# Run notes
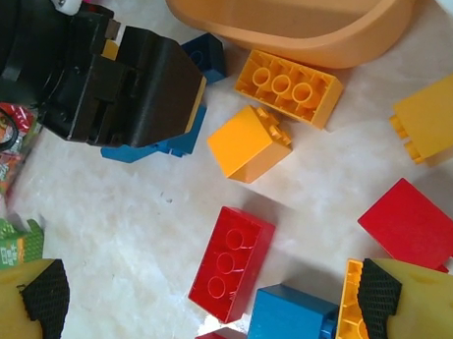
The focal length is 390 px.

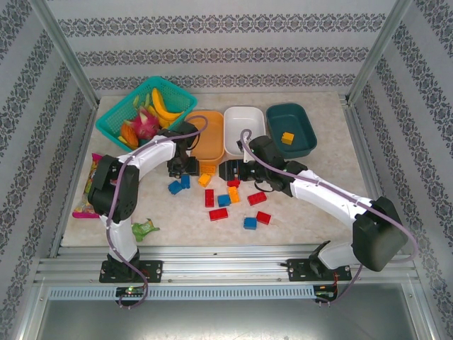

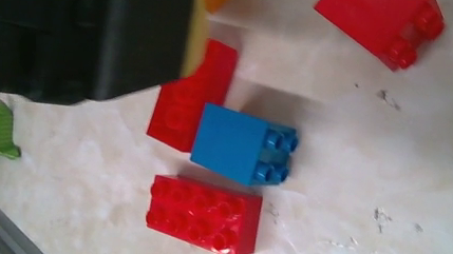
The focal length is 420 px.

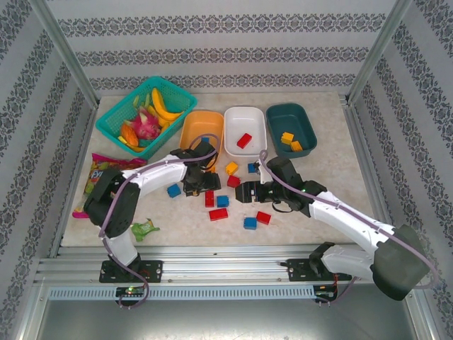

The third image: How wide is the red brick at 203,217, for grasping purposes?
About 3.4 centimetres
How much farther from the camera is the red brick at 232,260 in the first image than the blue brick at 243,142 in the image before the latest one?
4.1 centimetres
